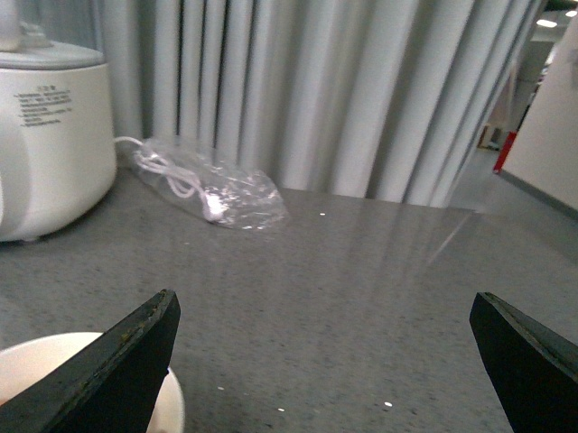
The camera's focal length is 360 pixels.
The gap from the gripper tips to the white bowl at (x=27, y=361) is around 7.3 inches.
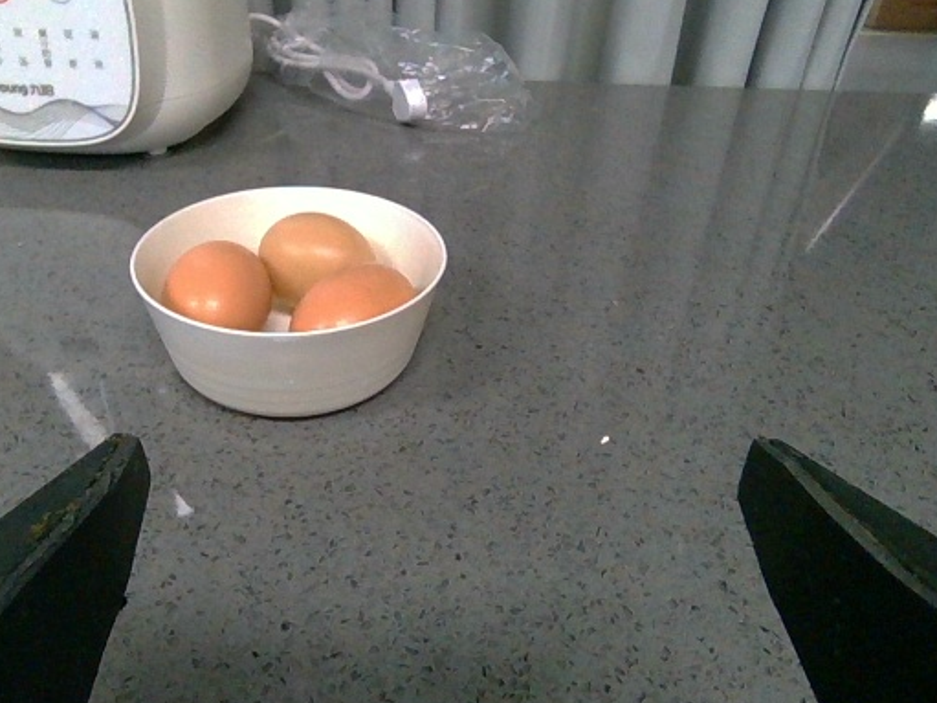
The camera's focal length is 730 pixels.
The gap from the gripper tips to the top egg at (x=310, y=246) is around 7.9 inches.
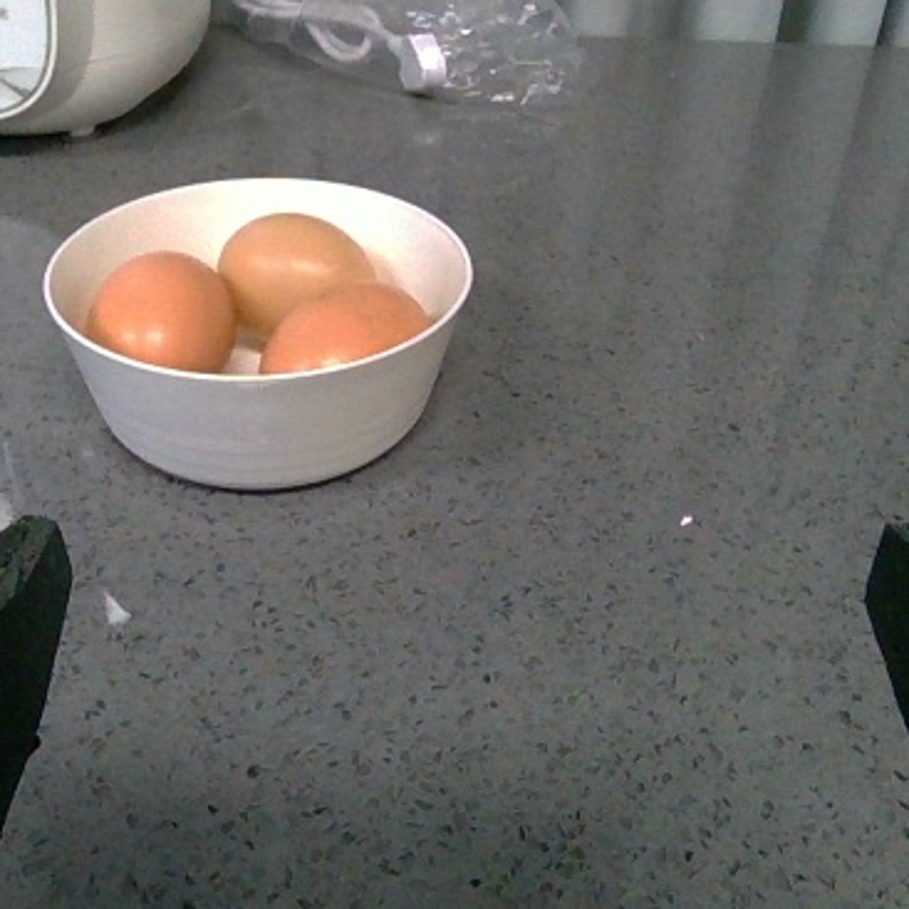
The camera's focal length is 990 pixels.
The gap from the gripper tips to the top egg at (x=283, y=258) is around 8.0 inches.
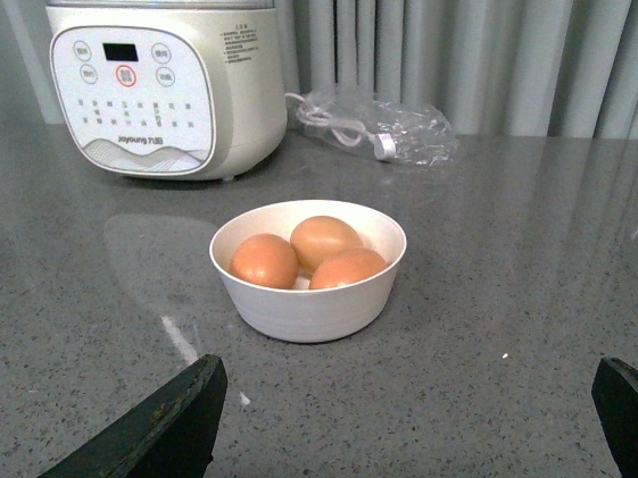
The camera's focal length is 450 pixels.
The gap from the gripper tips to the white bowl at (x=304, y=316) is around 5.8 inches.
